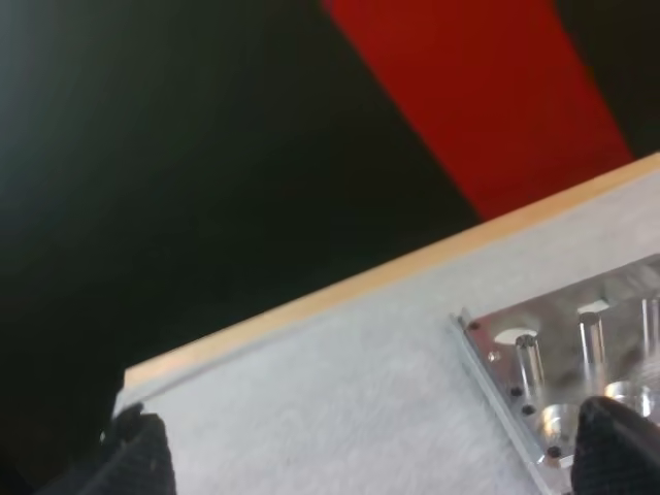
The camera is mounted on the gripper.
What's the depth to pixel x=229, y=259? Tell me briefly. The depth of pixel x=229, y=259 is 112.4 cm.
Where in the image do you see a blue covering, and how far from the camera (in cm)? I'd need a view that shows the blue covering, and this one doesn't.
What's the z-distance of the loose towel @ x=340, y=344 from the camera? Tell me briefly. I can't spot any loose towel.
